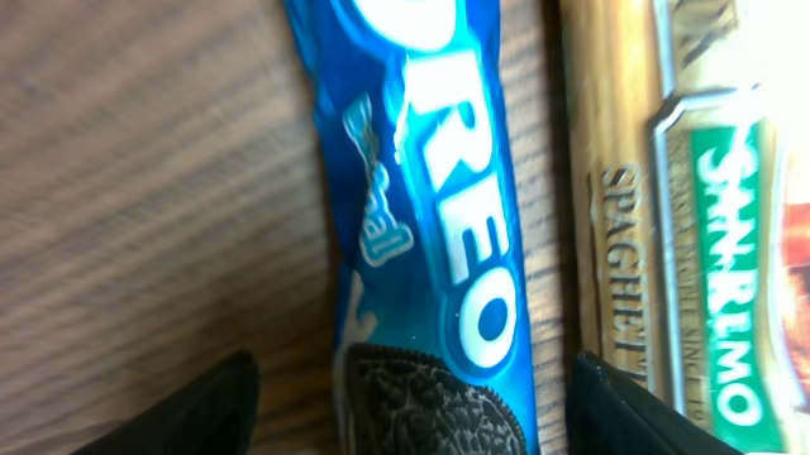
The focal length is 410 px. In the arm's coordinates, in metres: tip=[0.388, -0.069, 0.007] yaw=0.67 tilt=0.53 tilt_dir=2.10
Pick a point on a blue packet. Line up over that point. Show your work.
Blue packet: pixel (434, 386)
Where the gripper would land: (402, 373)
Error right in the picture ≈ 0.004 m
Error up in the picture ≈ 0.005 m, after correcting for the viewing angle (in raw pixels, the point is below the landing spot)
Picture right, in the arm's axes = (cos(yaw), sin(yaw)) = (cos(0.67), sin(0.67)) = (0.784, 0.621)
Picture up, in the arm's axes = (-sin(yaw), cos(yaw)) = (-0.621, 0.784)
Move = error right × picture right + error up × picture up = 0.004 × (0.784, 0.621) + 0.005 × (-0.621, 0.784) = (0.000, 0.006) m
Target = tip + move = (0.388, -0.069) + (0.000, 0.006) = (0.388, -0.063) m
Length of the move = √(0.000² + 0.006²) = 0.006 m
Lined up already (within 0.02 m)? 0.006 < 0.02, so yes
